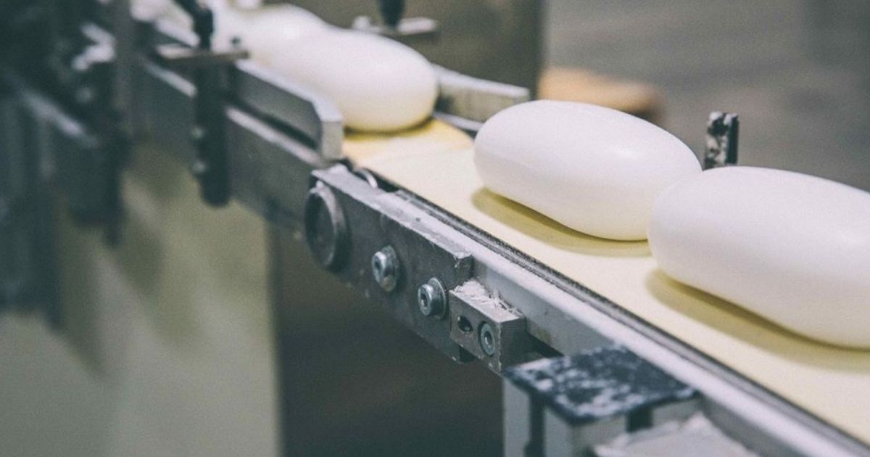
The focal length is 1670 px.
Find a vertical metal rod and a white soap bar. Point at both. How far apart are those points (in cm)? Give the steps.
Vertical metal rod: at (721, 140), depth ≈ 58.8 cm
White soap bar: at (582, 165), depth ≈ 57.1 cm
Difference in the image plane ≈ 5.1 cm
Depth difference = 58.8 − 57.1 = 1.7 cm
Straight-line distance = √(difference in the image plane² + depth difference²) = √(5.1² + 1.7²) = 5.4 cm
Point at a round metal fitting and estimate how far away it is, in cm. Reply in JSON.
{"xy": [325, 227], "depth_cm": 63.3}
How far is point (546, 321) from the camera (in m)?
0.519
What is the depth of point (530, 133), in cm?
59.7
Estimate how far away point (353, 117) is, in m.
0.715
